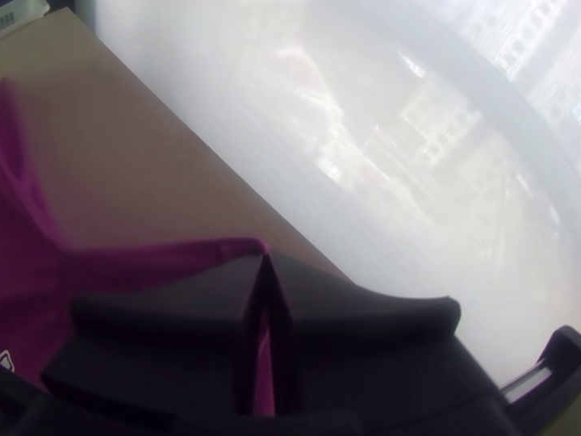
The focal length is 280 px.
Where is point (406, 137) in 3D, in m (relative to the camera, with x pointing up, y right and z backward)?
(0.114, 0.173, -0.373)

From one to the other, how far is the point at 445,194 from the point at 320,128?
232mm

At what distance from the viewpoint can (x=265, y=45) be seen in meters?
0.415

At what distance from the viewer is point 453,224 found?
15.32 inches

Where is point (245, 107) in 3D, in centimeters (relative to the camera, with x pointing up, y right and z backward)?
(22.1, -8.9, -52.2)

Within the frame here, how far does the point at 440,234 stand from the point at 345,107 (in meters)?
0.258

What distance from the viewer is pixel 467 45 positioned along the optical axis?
25.2 cm

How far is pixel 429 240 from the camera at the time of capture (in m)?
0.429

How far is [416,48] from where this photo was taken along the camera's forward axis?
29.6cm

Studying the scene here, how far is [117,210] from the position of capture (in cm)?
22.6

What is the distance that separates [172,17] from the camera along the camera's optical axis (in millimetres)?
487

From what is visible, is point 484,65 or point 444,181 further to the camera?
point 444,181

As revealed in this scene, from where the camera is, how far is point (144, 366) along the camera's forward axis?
0.034 meters

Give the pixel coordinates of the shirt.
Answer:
(1,242)

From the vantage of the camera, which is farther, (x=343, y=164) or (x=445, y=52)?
(x=343, y=164)

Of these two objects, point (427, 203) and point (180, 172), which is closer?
point (180, 172)

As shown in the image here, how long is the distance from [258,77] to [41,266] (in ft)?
1.501

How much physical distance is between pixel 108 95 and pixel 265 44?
0.918 ft
